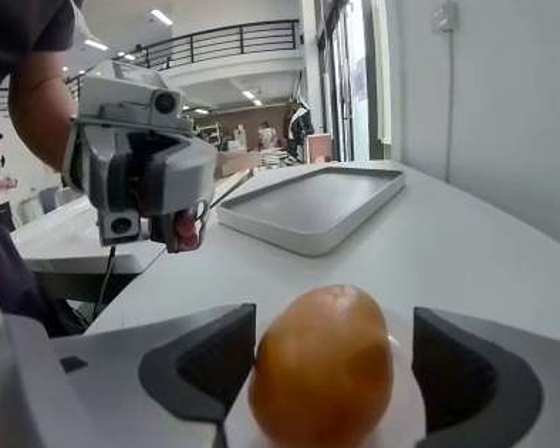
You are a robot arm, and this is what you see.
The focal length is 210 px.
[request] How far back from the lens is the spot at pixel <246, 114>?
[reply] Close to 634.3 centimetres.
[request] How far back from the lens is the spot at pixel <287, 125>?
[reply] Close to 407.7 centimetres.
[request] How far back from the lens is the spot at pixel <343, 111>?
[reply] Close to 254.8 centimetres.
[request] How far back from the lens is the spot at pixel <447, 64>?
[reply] Close to 43.0 centimetres.
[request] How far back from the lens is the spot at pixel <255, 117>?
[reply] Close to 630.6 centimetres.
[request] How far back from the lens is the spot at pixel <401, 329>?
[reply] Close to 15.4 centimetres.
